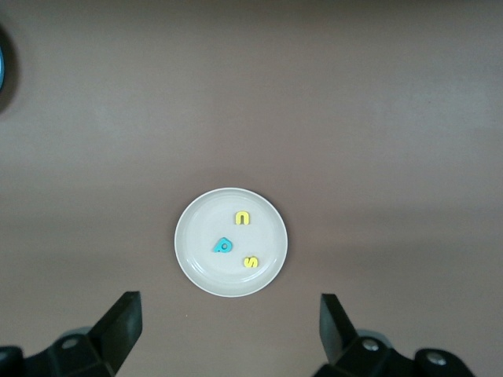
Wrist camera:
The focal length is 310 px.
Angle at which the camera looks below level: 83 degrees
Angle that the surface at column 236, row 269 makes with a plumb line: 88 degrees
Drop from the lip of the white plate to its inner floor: 0.6 inches
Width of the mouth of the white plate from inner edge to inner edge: 7.4 inches
